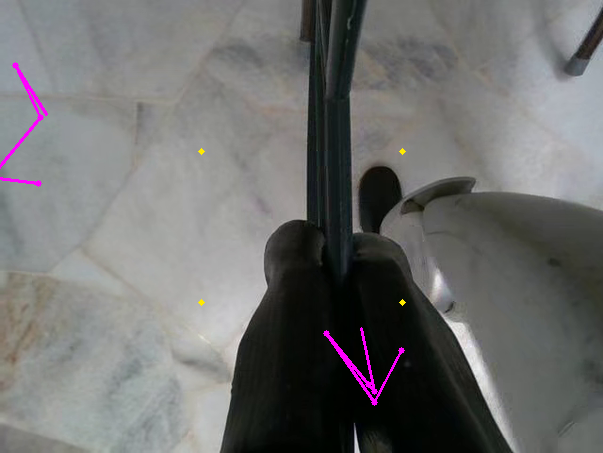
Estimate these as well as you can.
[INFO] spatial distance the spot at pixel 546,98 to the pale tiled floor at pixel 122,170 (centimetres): 70
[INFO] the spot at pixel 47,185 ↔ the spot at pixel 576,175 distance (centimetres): 89
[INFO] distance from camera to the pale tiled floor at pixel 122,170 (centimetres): 65
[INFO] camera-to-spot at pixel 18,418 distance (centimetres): 73
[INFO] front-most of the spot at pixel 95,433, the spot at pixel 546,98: spot at pixel 546,98
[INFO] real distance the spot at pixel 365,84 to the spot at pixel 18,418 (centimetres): 88
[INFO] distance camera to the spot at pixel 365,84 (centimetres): 60
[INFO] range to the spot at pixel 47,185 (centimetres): 67
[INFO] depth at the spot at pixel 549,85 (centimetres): 59
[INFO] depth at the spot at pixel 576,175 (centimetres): 60
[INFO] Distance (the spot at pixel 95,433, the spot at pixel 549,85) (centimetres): 100
